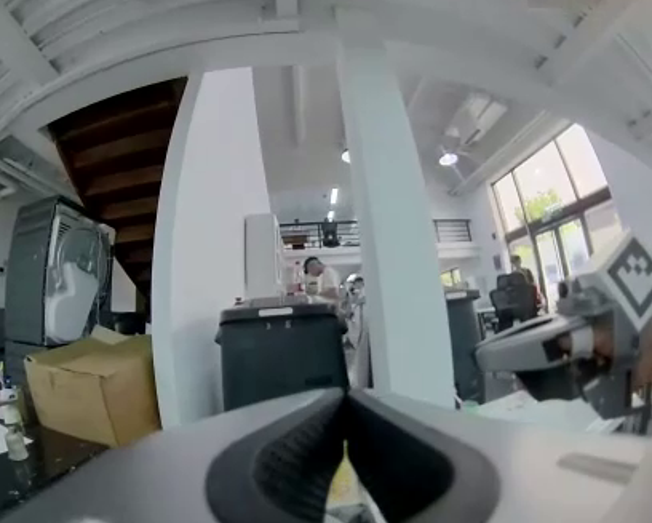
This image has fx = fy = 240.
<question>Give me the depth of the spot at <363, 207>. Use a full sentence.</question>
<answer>Along the camera's viewing axis, the spot at <363, 207> is 84 cm out.</answer>
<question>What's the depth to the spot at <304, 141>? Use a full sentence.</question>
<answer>In camera coordinates, the spot at <304, 141> has a depth of 576 cm.</answer>
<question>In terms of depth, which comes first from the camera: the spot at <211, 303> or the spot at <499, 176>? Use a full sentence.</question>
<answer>The nearer to the camera, of the spot at <211, 303> and the spot at <499, 176>, is the spot at <211, 303>.</answer>
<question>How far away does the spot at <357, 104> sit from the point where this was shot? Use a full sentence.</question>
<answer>The distance between the lens and the spot at <357, 104> is 86 cm.</answer>
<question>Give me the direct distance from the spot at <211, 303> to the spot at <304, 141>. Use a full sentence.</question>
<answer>From the spot at <211, 303> to the spot at <304, 141> it is 555 cm.</answer>
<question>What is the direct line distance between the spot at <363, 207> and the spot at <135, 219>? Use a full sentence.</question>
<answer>From the spot at <363, 207> to the spot at <135, 219> it is 225 cm.</answer>
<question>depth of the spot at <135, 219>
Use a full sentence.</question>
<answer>Relative to the camera, the spot at <135, 219> sits at a depth of 196 cm.</answer>
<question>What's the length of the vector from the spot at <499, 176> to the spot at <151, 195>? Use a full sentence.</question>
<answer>The real-world distance between the spot at <499, 176> and the spot at <151, 195> is approximately 802 cm.</answer>
